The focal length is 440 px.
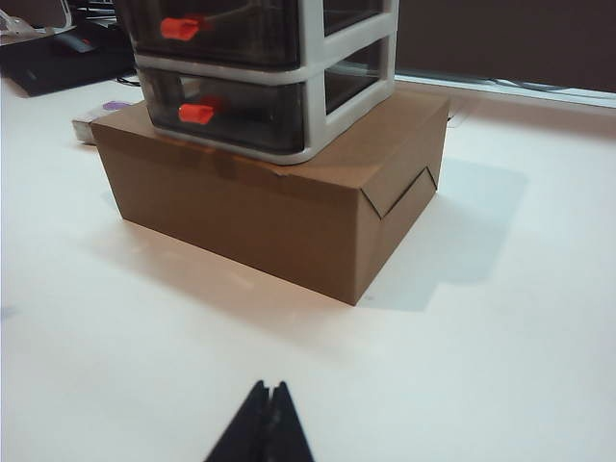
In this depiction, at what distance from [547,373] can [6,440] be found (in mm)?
289

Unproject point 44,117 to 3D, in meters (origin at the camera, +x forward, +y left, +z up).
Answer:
(0.609, 0.372, 0.155)

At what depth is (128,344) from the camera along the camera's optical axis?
27.2 centimetres

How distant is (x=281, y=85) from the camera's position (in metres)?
0.242

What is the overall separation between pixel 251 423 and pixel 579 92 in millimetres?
659

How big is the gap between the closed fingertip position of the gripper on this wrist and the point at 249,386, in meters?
0.158

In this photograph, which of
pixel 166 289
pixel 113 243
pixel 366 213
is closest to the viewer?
pixel 366 213

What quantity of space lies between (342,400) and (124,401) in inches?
4.65

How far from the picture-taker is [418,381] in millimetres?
242

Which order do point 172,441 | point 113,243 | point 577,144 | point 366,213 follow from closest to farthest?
point 172,441, point 366,213, point 113,243, point 577,144

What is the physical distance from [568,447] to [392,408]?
8.4 cm

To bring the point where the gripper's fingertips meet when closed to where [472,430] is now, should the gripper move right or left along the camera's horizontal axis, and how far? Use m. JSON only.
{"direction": "right", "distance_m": 0.087}

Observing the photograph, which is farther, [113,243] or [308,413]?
[113,243]

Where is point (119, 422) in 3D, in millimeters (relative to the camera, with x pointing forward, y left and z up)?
(230, 101, -100)

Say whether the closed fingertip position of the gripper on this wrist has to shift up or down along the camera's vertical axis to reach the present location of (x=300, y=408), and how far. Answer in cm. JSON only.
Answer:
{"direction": "down", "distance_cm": 5.7}

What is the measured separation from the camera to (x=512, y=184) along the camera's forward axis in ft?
1.350

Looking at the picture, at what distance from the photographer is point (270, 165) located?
0.268m

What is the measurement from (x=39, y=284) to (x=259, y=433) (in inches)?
11.95

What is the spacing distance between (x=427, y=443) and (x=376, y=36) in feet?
0.862

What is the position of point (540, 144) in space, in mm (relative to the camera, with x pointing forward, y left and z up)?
(476, -246, 92)

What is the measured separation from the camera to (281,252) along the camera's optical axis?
298mm

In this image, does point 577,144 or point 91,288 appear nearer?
point 91,288

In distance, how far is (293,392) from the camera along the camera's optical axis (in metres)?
0.240

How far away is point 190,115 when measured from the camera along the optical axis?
0.877 ft

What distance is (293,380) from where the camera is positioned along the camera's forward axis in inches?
9.67

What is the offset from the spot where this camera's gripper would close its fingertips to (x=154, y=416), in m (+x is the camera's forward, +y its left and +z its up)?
(0.136, 0.075, -0.061)

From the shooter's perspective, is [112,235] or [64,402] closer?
[64,402]
